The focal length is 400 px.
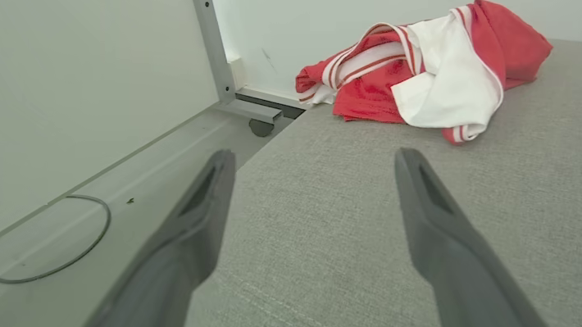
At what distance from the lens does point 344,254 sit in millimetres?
273

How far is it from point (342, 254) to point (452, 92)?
16.3cm

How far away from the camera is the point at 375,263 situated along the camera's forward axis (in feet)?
0.860

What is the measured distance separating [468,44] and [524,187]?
0.141 metres

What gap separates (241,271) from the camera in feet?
0.939

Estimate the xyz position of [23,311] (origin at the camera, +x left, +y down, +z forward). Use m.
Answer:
(0.492, 0.273, 0.746)

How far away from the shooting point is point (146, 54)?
2.890 ft

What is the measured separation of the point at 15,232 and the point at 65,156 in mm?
189

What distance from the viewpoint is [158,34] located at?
0.891m

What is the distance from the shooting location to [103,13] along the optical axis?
31.03 inches

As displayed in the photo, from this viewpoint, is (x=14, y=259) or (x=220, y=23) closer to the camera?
(x=14, y=259)

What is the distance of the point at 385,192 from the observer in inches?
12.02

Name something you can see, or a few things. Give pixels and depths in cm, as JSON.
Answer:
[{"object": "garment", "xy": [433, 63], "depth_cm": 34.2}]

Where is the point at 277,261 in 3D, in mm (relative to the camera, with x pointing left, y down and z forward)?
(9, 69, 284)

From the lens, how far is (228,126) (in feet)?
3.789

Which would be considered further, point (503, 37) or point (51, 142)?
point (51, 142)

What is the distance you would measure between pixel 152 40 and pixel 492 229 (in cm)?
82.6
